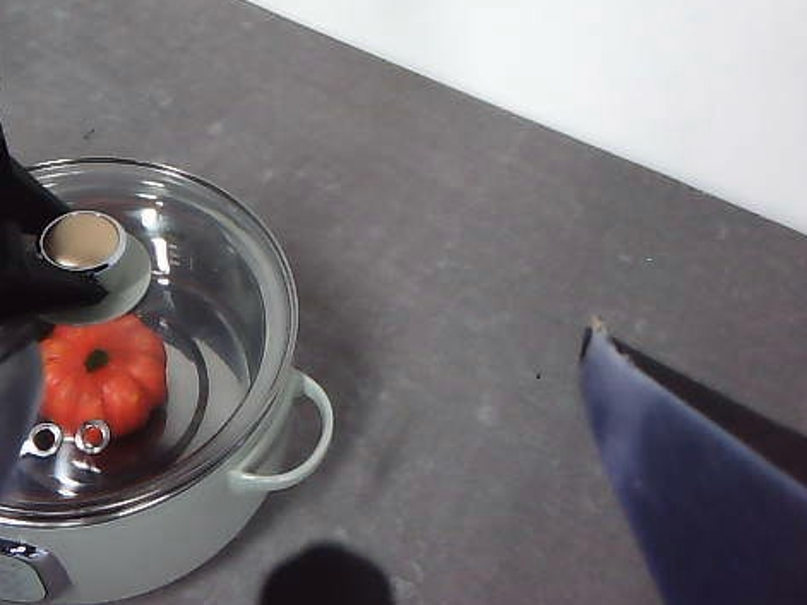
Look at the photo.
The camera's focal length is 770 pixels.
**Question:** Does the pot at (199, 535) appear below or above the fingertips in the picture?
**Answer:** below

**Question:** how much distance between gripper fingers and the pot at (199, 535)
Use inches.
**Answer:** approx. 13.2 inches

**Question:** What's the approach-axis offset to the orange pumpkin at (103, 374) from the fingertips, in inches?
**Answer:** approx. 10.4 inches

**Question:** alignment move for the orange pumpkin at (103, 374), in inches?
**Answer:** 4.7 inches to the left; 7.3 inches down

